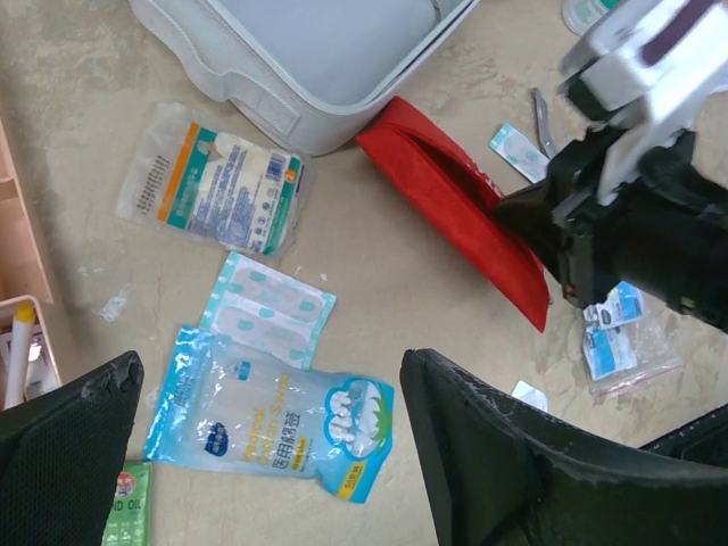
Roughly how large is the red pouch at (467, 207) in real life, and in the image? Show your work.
Actual size: about 16.7 cm
Opposite edges: (380, 119), (546, 286)
Apparent size = sqrt((546 - 380)^2 + (286 - 119)^2) = 235 px
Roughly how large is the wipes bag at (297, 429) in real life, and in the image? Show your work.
Actual size: about 17.0 cm
Opposite edges: (163, 391), (386, 455)
Apparent size = sqrt((386 - 163)^2 + (455 - 391)^2) = 232 px
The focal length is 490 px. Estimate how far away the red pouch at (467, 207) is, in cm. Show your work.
Distance = focal length * actual size / apparent size = 490 * 16.7 / 235 = 34.8 cm
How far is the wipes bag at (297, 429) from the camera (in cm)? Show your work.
Distance = focal length * actual size / apparent size = 490 * 17.0 / 232 = 35.9 cm
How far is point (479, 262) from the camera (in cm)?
33.8
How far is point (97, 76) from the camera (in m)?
0.357
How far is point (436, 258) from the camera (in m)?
0.418
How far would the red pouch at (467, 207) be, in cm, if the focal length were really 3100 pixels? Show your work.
Distance = focal length * actual size / apparent size = 3100 * 16.7 / 235 = 220.3 cm
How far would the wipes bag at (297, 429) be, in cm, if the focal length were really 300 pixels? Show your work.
Distance = focal length * actual size / apparent size = 300 * 17.0 / 232 = 22.0 cm
